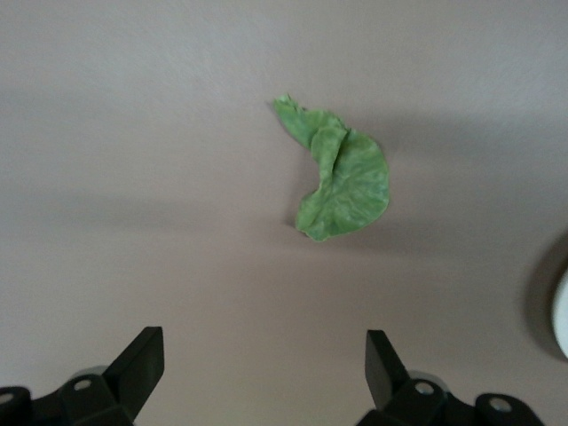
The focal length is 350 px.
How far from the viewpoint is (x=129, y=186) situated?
342 millimetres

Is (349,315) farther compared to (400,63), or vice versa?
(349,315)

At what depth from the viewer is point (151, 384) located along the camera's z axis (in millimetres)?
138

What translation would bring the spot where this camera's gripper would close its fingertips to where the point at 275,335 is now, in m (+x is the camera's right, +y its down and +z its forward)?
(-0.003, 0.074, 0.230)

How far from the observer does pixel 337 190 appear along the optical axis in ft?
1.06

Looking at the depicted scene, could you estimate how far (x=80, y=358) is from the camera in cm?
42.1

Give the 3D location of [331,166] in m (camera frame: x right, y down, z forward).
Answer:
(0.040, -0.045, 0.308)

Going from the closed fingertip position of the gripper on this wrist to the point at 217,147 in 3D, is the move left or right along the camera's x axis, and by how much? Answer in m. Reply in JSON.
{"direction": "left", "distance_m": 0.055}

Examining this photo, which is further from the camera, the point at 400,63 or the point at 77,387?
the point at 400,63

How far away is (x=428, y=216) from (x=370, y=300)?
109mm

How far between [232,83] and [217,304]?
0.764ft

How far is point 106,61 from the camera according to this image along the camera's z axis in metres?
0.30

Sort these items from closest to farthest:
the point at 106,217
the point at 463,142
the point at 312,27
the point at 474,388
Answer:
1. the point at 312,27
2. the point at 463,142
3. the point at 106,217
4. the point at 474,388

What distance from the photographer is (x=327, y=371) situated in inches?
16.10

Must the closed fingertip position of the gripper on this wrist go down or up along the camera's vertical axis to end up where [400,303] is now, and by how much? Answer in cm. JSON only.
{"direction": "down", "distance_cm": 3.1}

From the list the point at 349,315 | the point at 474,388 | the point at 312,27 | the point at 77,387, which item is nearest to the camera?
the point at 77,387

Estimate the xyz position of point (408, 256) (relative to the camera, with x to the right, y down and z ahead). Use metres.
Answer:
(0.126, 0.040, 0.354)

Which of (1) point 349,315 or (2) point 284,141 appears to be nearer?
(2) point 284,141

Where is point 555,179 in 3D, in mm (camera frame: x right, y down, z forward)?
(252, -35, 320)

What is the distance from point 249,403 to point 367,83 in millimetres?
395

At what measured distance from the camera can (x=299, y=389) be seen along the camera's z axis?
1.379 ft

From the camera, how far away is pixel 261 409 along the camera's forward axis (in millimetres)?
435

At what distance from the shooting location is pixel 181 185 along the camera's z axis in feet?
1.11

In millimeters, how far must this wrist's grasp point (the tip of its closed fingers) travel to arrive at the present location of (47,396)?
87

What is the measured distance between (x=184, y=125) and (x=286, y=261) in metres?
0.17

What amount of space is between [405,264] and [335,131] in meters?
0.16

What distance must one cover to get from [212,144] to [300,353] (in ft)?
0.84
